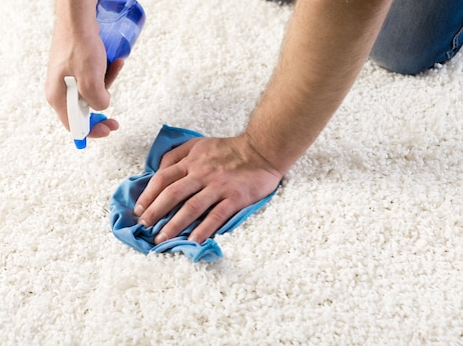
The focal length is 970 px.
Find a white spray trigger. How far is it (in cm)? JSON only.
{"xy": [77, 113], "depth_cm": 117.5}
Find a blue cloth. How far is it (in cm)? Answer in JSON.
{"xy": [146, 235], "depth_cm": 119.9}
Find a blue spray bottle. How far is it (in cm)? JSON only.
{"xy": [116, 44], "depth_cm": 124.3}
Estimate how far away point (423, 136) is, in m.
1.305
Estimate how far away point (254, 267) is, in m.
1.155
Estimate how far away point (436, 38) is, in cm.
136.1
